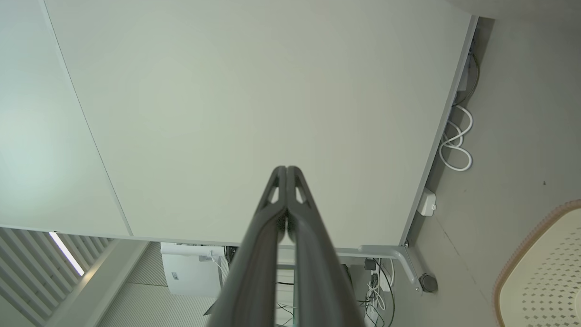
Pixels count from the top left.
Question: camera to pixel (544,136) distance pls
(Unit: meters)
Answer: 0.457 m

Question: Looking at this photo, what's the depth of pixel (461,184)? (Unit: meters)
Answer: 0.711 m

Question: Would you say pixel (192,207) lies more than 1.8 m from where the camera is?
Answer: no

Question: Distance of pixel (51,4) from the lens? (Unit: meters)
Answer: 0.562 m

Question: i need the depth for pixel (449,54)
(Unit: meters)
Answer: 0.608 m

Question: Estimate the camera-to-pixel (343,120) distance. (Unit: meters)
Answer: 0.711 m

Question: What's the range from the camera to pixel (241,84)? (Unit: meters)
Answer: 0.668 m

